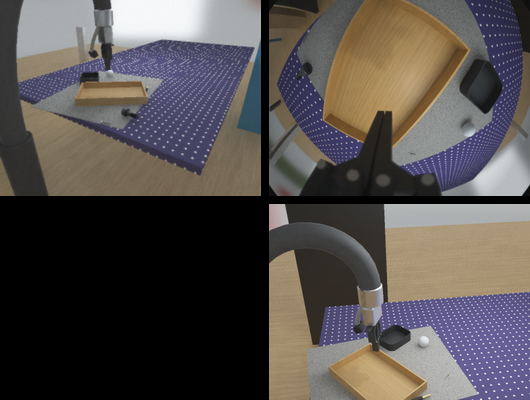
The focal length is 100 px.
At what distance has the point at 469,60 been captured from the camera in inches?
6.06

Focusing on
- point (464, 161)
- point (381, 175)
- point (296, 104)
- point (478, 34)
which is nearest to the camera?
point (381, 175)

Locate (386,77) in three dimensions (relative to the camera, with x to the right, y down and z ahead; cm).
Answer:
(-2.3, -3.6, 17.0)

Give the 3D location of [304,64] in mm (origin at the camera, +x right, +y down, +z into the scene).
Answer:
(-206, -72, 131)

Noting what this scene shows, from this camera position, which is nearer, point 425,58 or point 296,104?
point 425,58

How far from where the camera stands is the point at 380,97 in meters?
0.19

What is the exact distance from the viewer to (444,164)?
335 mm

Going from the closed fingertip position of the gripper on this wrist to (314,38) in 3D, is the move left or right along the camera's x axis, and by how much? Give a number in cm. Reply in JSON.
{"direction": "left", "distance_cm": 17.9}

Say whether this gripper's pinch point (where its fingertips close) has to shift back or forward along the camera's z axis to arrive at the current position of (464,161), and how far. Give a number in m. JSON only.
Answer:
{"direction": "forward", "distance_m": 0.272}

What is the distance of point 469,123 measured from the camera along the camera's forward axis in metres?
0.20

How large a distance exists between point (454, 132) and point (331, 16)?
41.8 cm

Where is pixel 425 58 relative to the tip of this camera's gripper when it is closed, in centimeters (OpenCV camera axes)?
(5.5, -8.7, 7.9)

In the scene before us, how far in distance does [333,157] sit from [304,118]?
0.742ft

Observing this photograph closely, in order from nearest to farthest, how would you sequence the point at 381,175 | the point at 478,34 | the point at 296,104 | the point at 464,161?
the point at 381,175 < the point at 478,34 < the point at 296,104 < the point at 464,161

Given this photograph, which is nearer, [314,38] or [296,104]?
[314,38]

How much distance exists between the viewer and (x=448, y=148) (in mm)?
271

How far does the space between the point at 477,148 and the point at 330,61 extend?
1.982ft

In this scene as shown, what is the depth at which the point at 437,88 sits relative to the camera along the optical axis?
16.1 cm

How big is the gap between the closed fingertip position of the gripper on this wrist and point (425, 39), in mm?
145

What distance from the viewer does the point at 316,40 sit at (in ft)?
0.43

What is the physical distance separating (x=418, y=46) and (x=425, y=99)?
0.321 feet

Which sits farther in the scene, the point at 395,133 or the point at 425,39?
the point at 395,133

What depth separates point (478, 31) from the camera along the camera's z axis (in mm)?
123

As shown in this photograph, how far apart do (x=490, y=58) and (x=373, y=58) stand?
263mm

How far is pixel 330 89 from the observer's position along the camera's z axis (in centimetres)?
15.5

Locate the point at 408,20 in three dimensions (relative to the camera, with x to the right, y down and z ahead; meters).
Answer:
(0.015, -0.129, 0.126)

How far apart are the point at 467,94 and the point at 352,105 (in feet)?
0.77
